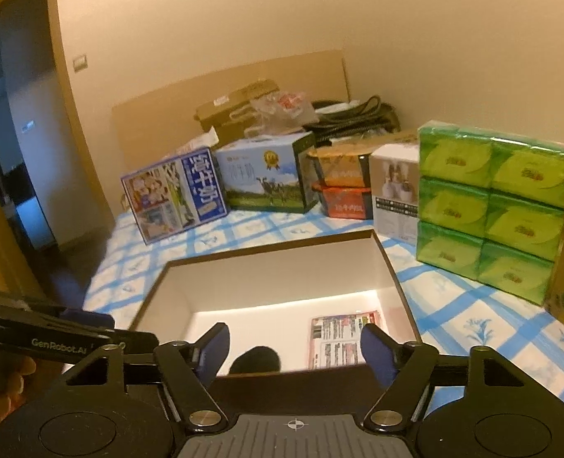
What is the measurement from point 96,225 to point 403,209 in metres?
2.915

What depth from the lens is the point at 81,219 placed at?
8.475 ft

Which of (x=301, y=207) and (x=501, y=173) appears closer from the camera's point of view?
(x=501, y=173)

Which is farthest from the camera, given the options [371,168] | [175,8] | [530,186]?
[175,8]

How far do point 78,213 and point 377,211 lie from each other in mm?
2919

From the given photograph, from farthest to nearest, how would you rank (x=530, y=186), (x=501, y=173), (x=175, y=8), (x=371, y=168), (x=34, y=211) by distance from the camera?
(x=34, y=211) > (x=175, y=8) > (x=371, y=168) > (x=501, y=173) > (x=530, y=186)

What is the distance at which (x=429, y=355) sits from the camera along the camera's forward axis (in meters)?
0.081

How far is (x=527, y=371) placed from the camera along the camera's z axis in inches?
10.68

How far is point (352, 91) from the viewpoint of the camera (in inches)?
67.01

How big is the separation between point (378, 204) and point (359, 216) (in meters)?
0.115

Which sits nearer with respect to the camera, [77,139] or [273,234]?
[273,234]

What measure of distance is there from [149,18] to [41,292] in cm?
191.9

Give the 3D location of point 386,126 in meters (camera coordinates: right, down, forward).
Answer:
(0.479, -0.485, 1.323)

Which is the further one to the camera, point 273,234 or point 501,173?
point 273,234

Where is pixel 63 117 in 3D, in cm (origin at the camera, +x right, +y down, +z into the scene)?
(-201.2, -107.2, 218.5)

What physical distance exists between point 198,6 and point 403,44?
1118 mm

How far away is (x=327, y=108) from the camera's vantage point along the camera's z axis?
4.699ft

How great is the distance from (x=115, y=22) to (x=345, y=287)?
1802 millimetres

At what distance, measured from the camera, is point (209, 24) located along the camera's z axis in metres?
1.422

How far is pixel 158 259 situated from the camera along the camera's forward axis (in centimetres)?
78.3

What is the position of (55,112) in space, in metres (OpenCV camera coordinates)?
(-2.099, -1.127, 2.138)

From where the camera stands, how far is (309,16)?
1539 millimetres

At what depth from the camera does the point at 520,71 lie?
2.168ft
